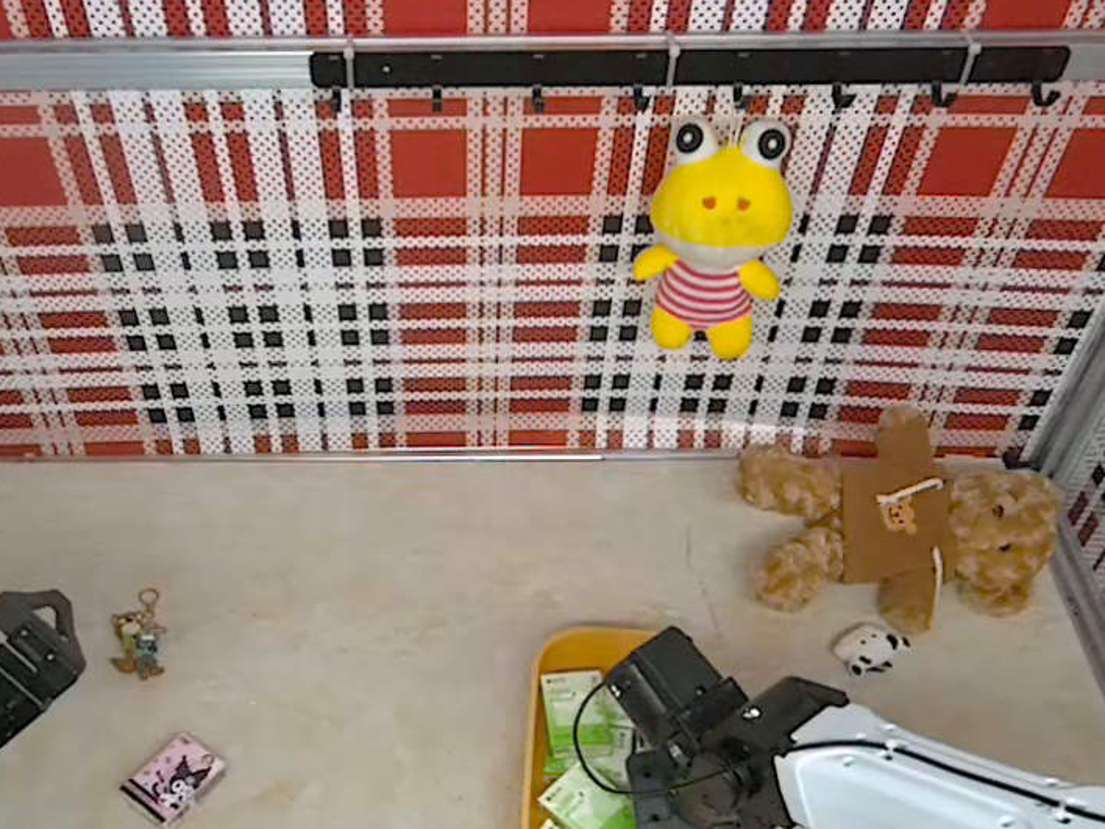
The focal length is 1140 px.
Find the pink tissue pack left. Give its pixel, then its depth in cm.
(181, 773), 97.2 cm
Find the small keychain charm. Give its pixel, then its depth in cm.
(141, 650), 107.5 cm
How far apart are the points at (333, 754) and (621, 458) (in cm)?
49.1
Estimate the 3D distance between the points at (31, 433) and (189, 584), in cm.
28.9
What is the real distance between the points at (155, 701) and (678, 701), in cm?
54.1
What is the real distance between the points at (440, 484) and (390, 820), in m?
0.40
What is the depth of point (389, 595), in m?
1.13
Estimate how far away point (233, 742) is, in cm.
101.9
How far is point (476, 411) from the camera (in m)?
1.27
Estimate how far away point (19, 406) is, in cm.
123.4
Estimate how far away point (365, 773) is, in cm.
100.2
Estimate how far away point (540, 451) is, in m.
1.31
